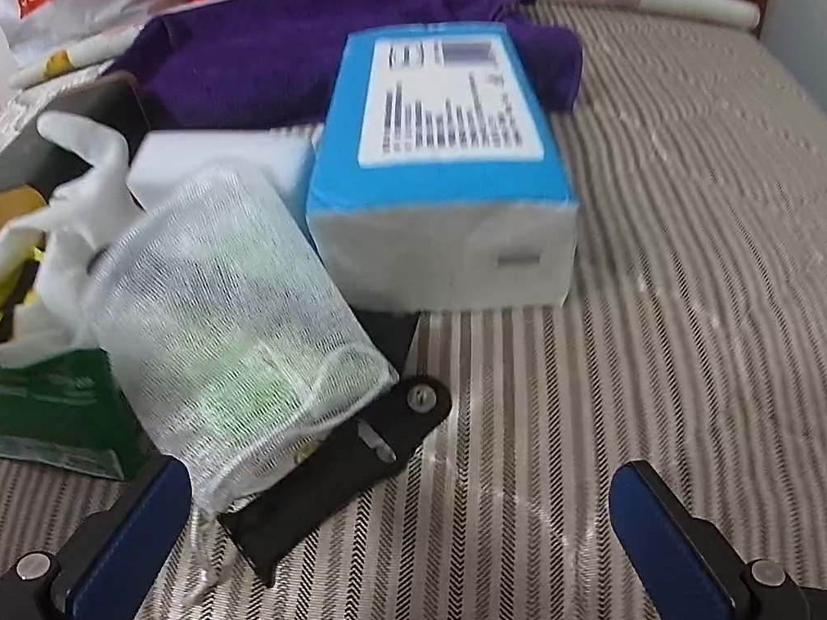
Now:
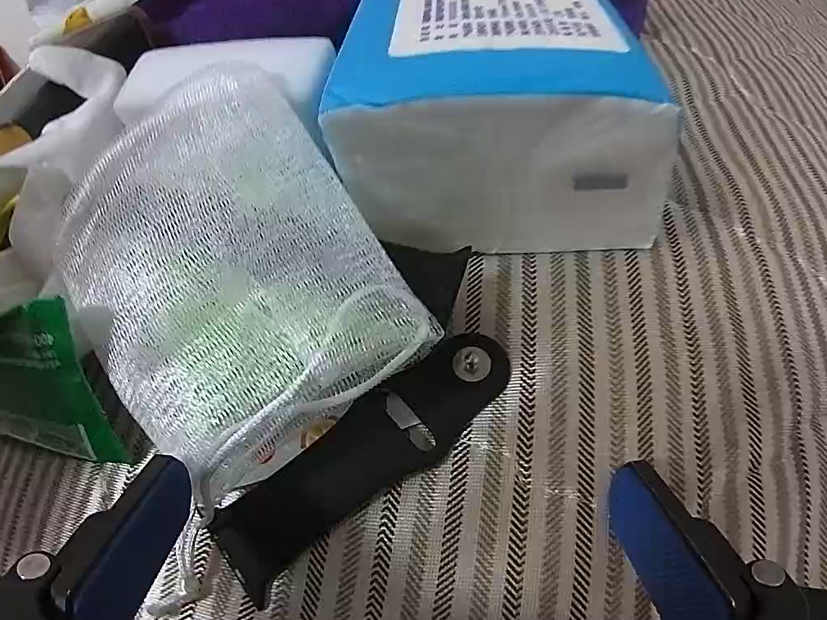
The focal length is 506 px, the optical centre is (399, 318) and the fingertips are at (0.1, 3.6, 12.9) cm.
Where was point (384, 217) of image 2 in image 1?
[354, 288]
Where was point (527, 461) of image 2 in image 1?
[464, 469]
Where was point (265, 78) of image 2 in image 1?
[259, 173]
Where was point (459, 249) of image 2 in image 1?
[412, 312]
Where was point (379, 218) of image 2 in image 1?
[351, 289]
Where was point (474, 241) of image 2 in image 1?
[423, 304]
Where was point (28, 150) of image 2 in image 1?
[46, 213]
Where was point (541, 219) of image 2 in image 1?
[474, 286]
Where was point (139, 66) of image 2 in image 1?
[146, 147]
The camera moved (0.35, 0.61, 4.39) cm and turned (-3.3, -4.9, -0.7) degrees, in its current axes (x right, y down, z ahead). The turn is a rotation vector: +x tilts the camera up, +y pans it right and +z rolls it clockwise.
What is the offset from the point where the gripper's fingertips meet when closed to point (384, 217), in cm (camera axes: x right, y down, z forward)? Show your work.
In image 1: (354, 288)
Lens distortion: small
Without the rotation = (354, 288) rotated by (3.3, 4.9, 0.7) degrees = (398, 258)
Shift in y = 258 − 217 = 41 px
Pixels from centre = 258 − 318 = -60 px
Depth = (focal length × move down − pixels from centre × move ahead) / shift = (506 × 0.61 − (-60) × 4.39) / 41 = (308.66 − (-263.4)) / 41 = 572.06 / 41 = 14.0 cm
Right of the camera = (x − centre x) × depth / focal length = (384 − 399) × 14.0 / 506 = -0.4 cm
Down from the camera = (y − centre y) × depth / focal length = (217 − 318) × 14.0 / 506 = -2.8 cm
Offset = (right, down, depth) − fingertips = (-0.4, -2.8, 14.0) − (0.1, 3.6, 12.9) = (-0.5, -6.4, 1.1) cm
If I closed now, would that point be between the fingertips? no
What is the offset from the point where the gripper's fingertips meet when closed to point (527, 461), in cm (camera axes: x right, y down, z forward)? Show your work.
In image 1: (464, 469)
Lens distortion: too large to triangulate
Estimated depth ≈ 11.8 cm
Right of the camera ≈ 3.1 cm
Down from the camera ≈ 3.5 cm
Offset = (right, down, depth) − fingertips = (3.1, 3.5, 11.8) − (0.1, 3.6, 12.9) = (3.0, -0.1, -1.1) cm
If I closed now, would that point be between the fingertips? maybe
